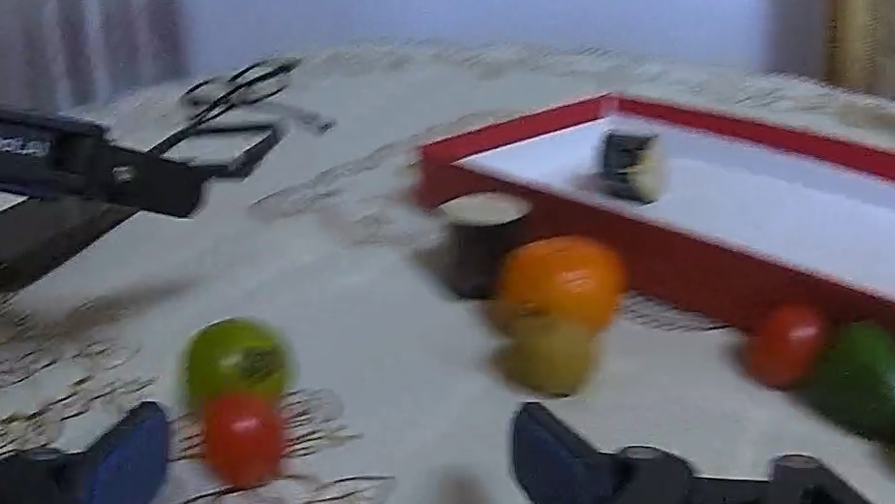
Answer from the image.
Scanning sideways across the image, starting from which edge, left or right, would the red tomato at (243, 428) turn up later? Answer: Right.
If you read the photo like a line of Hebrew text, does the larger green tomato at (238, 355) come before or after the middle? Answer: After.
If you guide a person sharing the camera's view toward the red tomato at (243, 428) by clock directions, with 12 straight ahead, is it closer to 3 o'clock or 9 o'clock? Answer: 9 o'clock.
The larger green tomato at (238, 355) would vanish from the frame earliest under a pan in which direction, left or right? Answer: Right.
